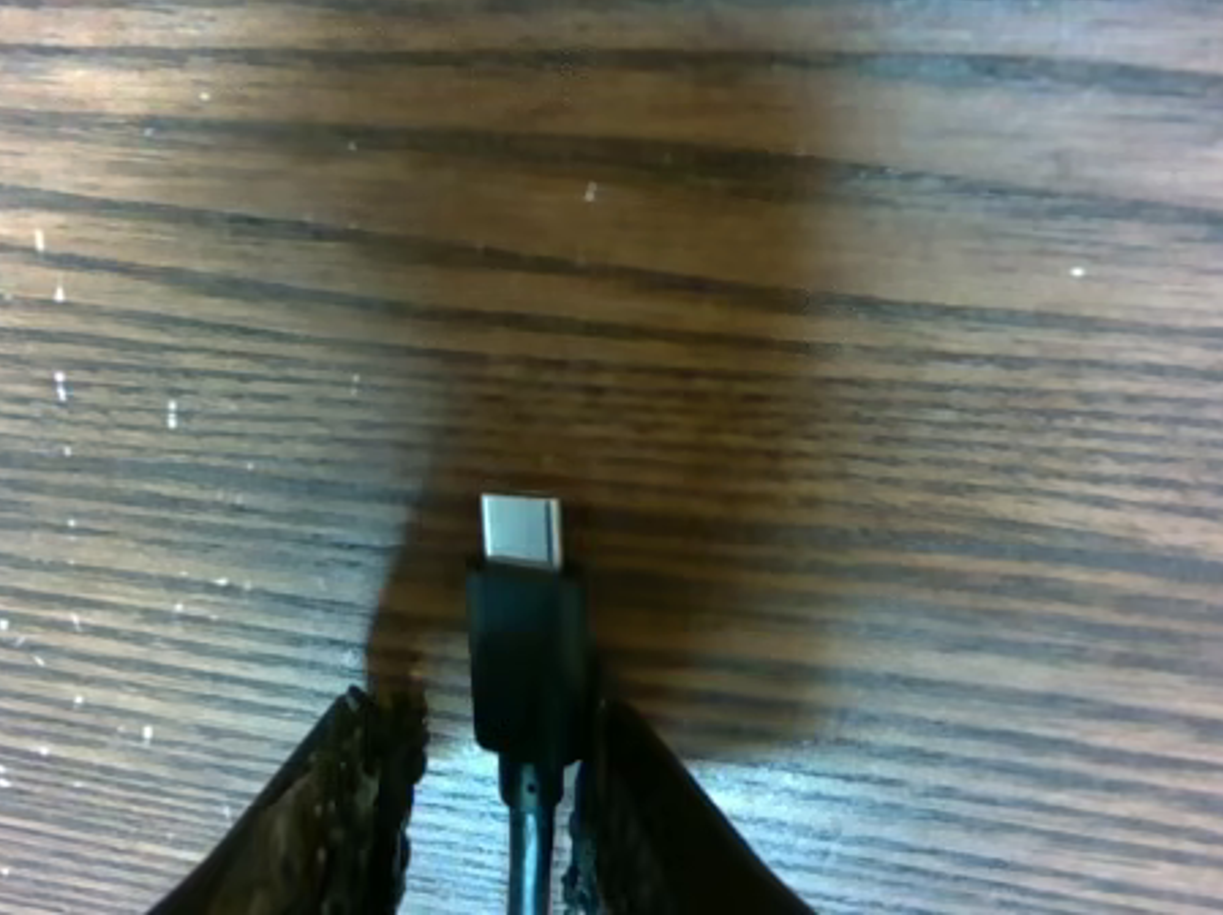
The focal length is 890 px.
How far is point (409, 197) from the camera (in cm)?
8.1
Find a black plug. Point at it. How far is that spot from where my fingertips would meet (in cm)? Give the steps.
Where the fingertips would meet: pixel (499, 746), depth ≈ 9.5 cm
Black plug: pixel (529, 644), depth ≈ 8.7 cm
Forward = object depth - fingertip depth = 8.7 - 9.5 = -0.8 cm
Right of the fingertips ≈ 0.3 cm
Down from the fingertips ≈ -1.3 cm
Total distance = sqrt(forward^2 + right^2 + down^2) = sqrt((-0.8)^2 + 0.3^2 + (-1.3)^2) = 1.6 cm
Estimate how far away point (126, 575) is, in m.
0.100
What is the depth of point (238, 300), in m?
0.087
